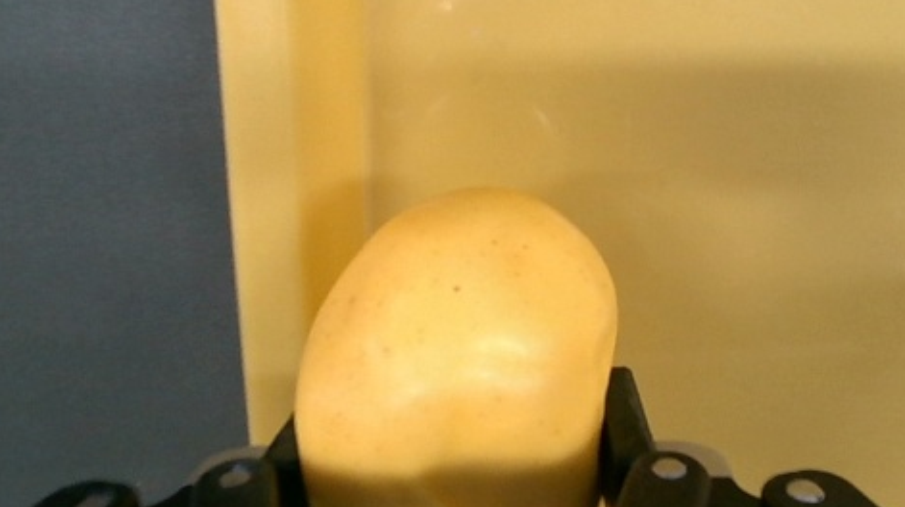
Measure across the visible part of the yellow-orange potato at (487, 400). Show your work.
True size ≈ 5.0 cm
Edges: (294, 400), (604, 400)
Size in the image = 604 − 294 = 310 px
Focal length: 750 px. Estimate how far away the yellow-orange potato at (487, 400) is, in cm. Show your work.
Distance from the camera = focal length × true size / size in the image = 750 × 5.0 / 310 = 12.1 cm
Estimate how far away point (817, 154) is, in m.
0.182
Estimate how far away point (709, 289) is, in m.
0.189
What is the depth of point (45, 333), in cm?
18.9
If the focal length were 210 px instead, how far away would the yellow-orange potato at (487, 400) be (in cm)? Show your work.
Distance from the camera = focal length × true size / size in the image = 210 × 5.0 / 310 = 3.4 cm
